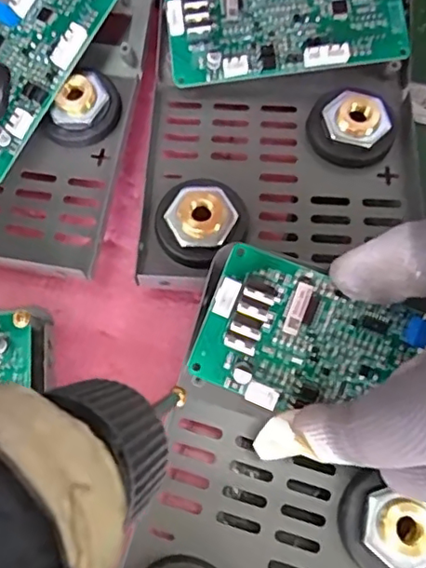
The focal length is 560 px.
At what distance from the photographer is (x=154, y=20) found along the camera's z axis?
0.255 meters

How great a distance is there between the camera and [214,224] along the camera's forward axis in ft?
0.739

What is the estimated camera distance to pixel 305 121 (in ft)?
0.842

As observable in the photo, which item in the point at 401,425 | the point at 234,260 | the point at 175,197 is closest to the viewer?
the point at 401,425

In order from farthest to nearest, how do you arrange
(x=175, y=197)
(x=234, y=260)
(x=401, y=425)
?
(x=175, y=197), (x=234, y=260), (x=401, y=425)

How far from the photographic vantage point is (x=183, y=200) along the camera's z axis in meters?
0.231

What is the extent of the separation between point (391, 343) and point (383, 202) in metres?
0.072

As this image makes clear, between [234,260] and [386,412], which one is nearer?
[386,412]

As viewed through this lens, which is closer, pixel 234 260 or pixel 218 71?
pixel 234 260

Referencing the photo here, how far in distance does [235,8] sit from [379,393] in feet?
0.592

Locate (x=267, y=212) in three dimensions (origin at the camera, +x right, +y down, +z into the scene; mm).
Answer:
(23, -31, 242)

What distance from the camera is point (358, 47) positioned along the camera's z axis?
25.1cm

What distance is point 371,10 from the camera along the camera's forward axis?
252mm

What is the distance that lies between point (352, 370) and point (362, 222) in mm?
70

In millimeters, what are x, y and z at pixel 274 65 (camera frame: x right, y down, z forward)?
(28, -98, 248)

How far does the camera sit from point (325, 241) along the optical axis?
23.7 cm

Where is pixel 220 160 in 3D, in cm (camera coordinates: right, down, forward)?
(0.4, -5.5, 25.0)

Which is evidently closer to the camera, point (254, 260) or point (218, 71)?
point (254, 260)

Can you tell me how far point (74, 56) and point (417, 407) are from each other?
194 millimetres

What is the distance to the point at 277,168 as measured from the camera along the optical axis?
250 mm

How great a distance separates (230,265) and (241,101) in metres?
0.099

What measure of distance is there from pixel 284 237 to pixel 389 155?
0.062 meters

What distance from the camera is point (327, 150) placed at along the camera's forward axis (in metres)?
0.249
